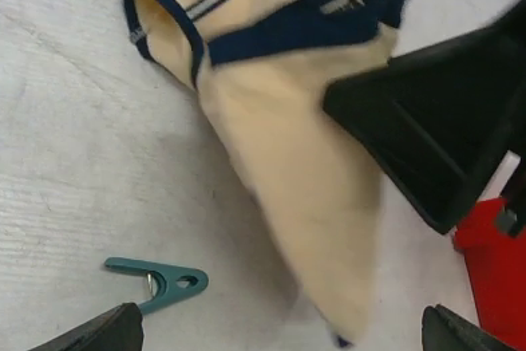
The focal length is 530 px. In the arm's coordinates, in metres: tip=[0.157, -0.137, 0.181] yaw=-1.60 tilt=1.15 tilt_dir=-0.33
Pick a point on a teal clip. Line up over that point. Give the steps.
Teal clip: at (177, 283)
Going straight down, the gripper lands at: (126, 329)
Error right in the image ≈ 0.026 m
Error up in the image ≈ 0.027 m
Image right, in the arm's axes = (cos(yaw), sin(yaw)) = (cos(-1.60), sin(-1.60)) = (-0.029, -1.000)
Image up, in the arm's axes = (-sin(yaw), cos(yaw)) = (1.000, -0.029)
Move = error right × image right + error up × image up = 0.026 × (-0.029, -1.000) + 0.027 × (1.000, -0.029) = (0.026, -0.027) m
New position = tip + move = (0.157, -0.137) + (0.026, -0.027) = (0.183, -0.164) m
Length of the move = √(0.026² + (-0.027)²) = 0.037 m
Lined up before moving (within 0.02 m)? 0.037 ≥ 0.02, so no
